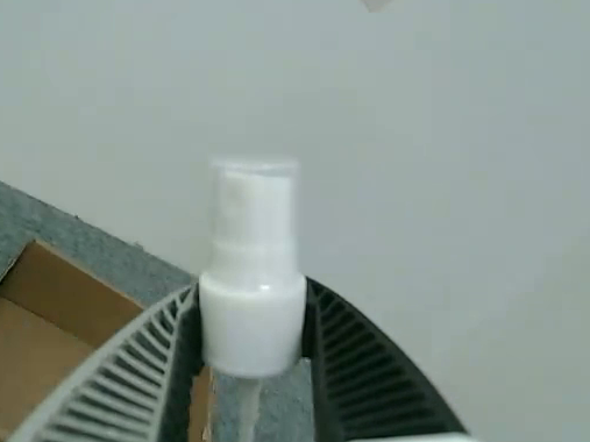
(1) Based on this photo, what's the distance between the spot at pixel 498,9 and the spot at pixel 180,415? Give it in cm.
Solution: About 55.7 centimetres, straight-line.
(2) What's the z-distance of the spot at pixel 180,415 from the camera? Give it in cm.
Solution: I'd say 9.5 centimetres.
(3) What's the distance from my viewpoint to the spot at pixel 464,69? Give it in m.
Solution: Its depth is about 0.565 metres.
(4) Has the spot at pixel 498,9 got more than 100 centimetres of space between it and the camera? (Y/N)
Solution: N
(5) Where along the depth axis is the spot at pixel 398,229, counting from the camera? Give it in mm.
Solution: Depth: 661 millimetres.
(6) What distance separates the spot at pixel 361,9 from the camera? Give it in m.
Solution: Depth: 0.515 metres.
